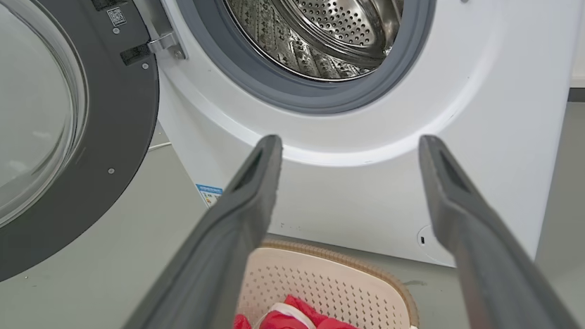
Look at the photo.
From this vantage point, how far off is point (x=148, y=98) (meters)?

0.523 m

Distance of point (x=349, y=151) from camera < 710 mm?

Yep

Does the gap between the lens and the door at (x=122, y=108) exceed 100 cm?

Nope

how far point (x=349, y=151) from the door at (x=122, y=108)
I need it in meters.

0.319 m

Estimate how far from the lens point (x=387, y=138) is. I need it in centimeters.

46.4 cm

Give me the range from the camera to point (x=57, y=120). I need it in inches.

18.1 in

